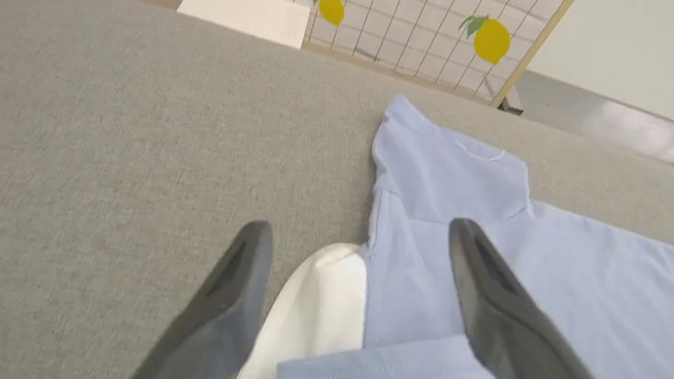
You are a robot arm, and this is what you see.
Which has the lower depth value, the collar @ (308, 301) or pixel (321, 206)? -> Going with the collar @ (308, 301).
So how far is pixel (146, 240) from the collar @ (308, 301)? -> Just about 10.2 cm.
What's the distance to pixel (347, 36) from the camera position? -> Looks like 95.2 cm.
